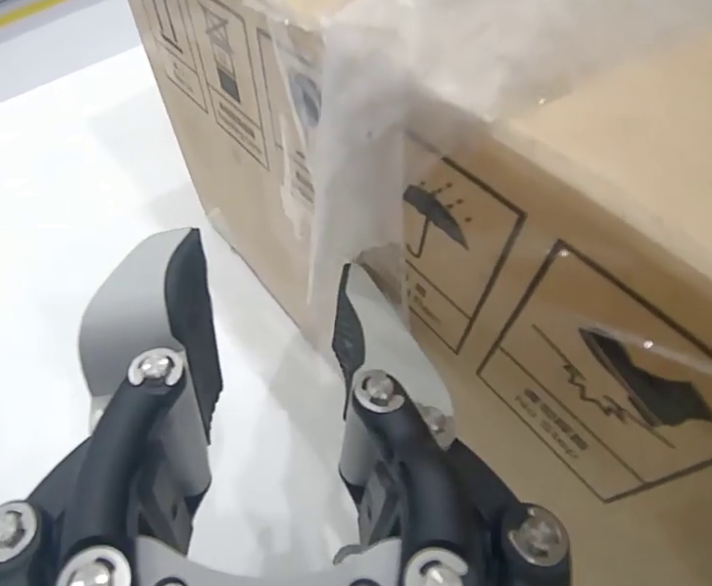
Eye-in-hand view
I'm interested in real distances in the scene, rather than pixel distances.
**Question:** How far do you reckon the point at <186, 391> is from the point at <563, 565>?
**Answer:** The vector from the point at <186, 391> to the point at <563, 565> has a length of 6.5 cm.

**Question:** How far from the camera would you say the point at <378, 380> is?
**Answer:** The picture puts the point at <378, 380> at a depth of 9.2 cm.

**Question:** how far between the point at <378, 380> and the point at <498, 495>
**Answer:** Going straight from the point at <378, 380> to the point at <498, 495> covers 2.7 cm.

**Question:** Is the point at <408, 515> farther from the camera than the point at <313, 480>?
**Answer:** no

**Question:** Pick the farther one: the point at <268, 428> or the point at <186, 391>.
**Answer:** Comparing how far the point at <268, 428> and the point at <186, 391> are from the camera, the farther is the point at <268, 428>.

